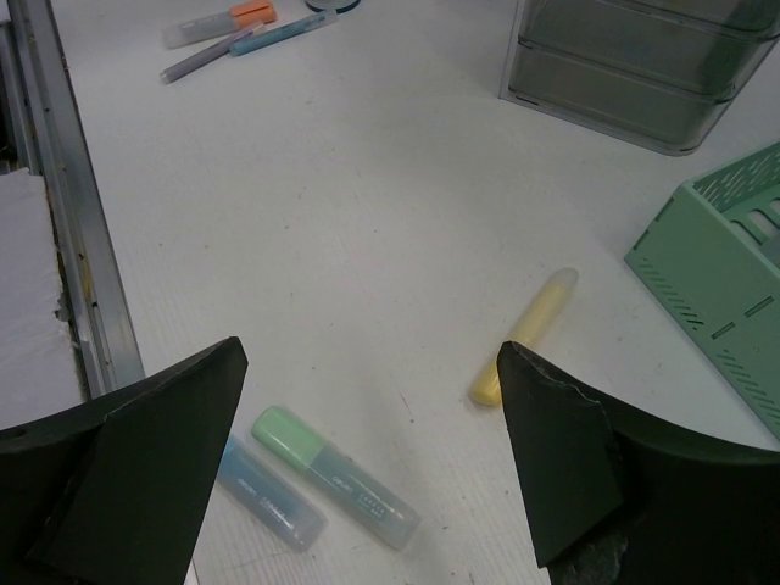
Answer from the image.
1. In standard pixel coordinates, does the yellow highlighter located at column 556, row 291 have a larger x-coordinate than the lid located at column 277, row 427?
yes
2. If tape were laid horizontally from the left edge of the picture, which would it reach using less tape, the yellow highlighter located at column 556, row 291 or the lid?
the lid
